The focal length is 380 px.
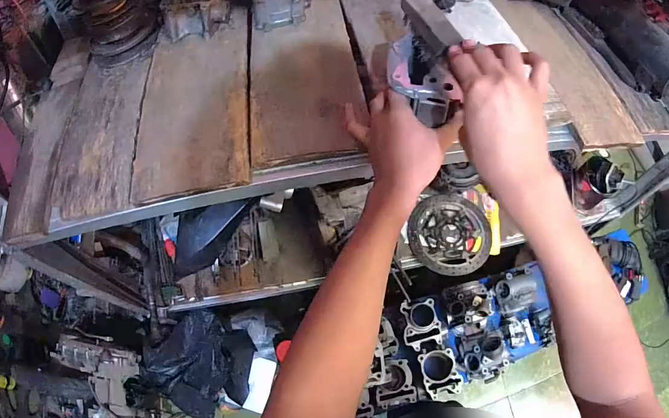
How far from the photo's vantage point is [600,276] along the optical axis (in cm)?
25.4

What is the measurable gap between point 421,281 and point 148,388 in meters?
1.082

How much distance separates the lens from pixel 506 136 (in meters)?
0.283

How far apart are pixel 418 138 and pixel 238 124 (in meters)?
0.251

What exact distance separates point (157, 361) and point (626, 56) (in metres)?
1.542

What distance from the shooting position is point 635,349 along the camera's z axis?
0.239 m

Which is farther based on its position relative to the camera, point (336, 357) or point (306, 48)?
point (306, 48)

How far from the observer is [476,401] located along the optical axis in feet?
4.234

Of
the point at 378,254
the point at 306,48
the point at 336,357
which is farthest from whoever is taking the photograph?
the point at 306,48

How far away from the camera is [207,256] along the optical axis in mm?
857

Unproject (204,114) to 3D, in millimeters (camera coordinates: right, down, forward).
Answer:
(-193, -137, 513)

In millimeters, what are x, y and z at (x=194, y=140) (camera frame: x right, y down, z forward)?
(-196, -95, 490)

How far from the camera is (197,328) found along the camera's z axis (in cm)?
113.9

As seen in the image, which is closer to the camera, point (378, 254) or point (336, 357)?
point (336, 357)

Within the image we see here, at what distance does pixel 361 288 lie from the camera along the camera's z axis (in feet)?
1.174

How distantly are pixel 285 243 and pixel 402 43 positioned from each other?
0.678 meters

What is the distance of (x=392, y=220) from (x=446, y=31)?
8.78 inches

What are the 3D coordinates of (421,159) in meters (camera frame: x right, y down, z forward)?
(0.095, -0.056, 0.407)

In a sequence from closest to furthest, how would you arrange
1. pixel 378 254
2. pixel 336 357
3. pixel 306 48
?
pixel 336 357
pixel 378 254
pixel 306 48

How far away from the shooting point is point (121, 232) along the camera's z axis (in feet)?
3.573

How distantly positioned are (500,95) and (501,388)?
4.656 feet

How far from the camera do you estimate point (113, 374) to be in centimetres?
101.8
